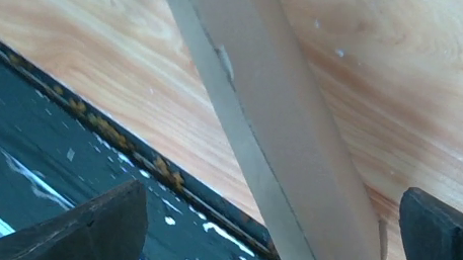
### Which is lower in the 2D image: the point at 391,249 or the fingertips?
In the 2D image, the point at 391,249 appears lower than the fingertips.

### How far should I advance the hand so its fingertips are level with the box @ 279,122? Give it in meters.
0.040m or so.

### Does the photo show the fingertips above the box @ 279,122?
No.

